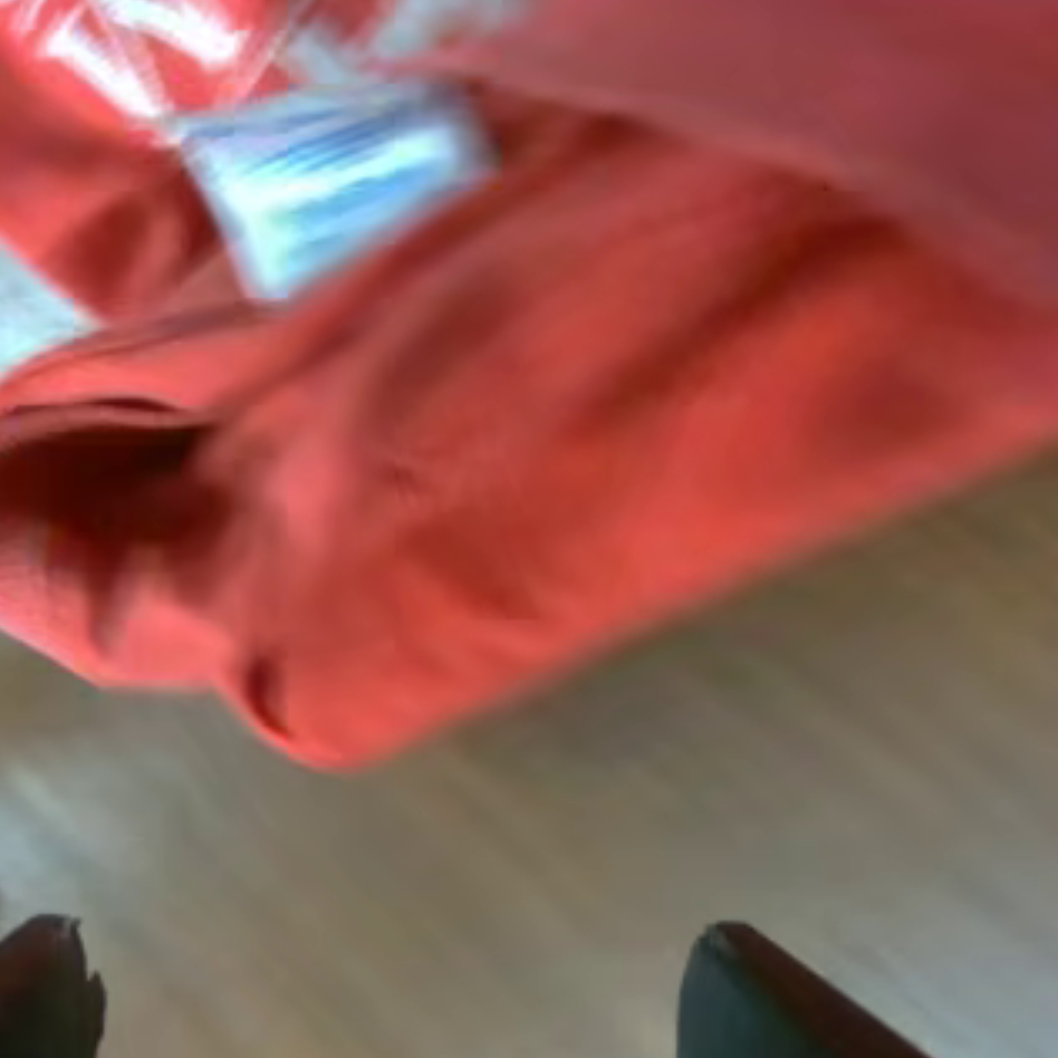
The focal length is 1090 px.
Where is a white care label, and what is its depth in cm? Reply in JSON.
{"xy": [323, 165], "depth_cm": 16.5}
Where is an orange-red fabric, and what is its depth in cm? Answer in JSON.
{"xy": [688, 356], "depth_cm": 14.6}
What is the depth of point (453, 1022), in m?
0.216
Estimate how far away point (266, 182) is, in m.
0.169
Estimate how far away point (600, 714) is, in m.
0.189
